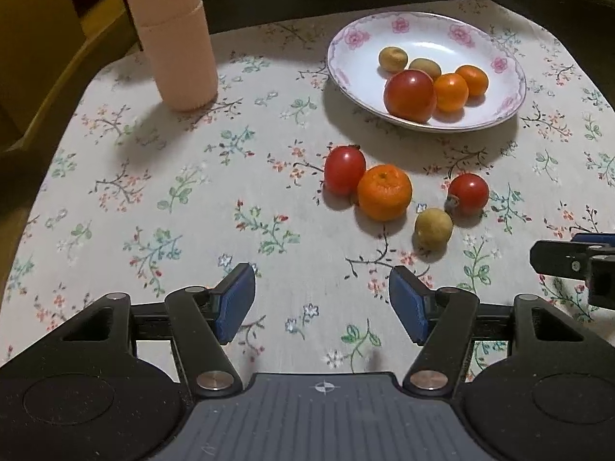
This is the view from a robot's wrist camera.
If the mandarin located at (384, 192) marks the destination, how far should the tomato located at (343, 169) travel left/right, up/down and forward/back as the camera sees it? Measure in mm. 24 right; 15 down; 14 back
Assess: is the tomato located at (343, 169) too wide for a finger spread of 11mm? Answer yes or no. Yes.
